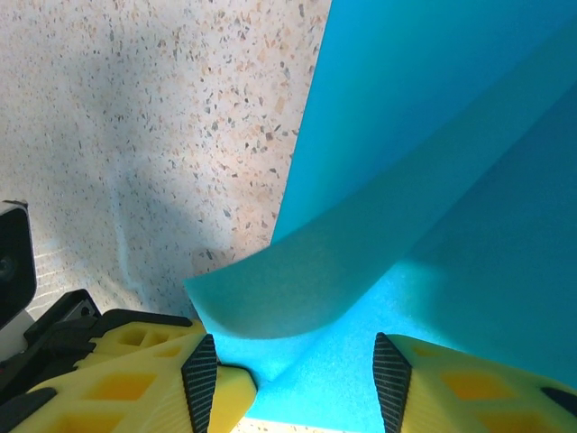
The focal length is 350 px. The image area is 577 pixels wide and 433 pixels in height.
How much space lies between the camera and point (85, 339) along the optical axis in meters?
0.14

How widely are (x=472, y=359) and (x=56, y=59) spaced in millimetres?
271

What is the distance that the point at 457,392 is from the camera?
0.07 metres

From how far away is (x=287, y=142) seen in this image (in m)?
0.12

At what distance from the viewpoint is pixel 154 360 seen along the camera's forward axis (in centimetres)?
7.4

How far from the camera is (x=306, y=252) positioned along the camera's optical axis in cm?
11.9

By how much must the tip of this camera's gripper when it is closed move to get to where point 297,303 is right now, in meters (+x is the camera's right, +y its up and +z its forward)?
(0.001, 0.006, 0.029)

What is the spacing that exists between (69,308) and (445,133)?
18.4cm

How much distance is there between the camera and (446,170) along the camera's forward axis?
0.282 feet

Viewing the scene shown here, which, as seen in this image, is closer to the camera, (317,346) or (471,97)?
(471,97)

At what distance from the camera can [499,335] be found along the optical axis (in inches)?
3.46

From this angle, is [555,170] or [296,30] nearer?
[555,170]

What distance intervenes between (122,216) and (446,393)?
203 mm

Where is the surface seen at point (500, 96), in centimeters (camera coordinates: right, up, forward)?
(4.5, 2.7, 7.5)

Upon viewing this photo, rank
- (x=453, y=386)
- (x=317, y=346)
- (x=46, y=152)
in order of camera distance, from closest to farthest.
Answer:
(x=453, y=386)
(x=317, y=346)
(x=46, y=152)

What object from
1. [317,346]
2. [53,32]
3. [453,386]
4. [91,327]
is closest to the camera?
[453,386]

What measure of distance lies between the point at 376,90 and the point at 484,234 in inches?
1.78

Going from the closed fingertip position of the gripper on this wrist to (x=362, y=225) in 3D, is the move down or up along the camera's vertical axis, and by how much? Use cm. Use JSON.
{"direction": "up", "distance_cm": 3.3}

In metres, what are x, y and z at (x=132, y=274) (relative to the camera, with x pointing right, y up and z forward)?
(-0.101, -0.035, 0.225)

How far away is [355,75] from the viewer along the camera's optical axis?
95mm

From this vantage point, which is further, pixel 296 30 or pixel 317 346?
pixel 317 346

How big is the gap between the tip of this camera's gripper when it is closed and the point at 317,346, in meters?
0.04

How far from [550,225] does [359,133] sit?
0.05 metres

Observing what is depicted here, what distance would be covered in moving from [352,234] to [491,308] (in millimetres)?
41

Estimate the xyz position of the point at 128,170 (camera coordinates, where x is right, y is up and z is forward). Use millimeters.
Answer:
(-89, 27, 195)

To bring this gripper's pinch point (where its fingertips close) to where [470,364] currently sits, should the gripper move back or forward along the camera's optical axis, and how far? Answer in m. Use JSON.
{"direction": "back", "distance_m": 0.022}

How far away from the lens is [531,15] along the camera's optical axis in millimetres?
69
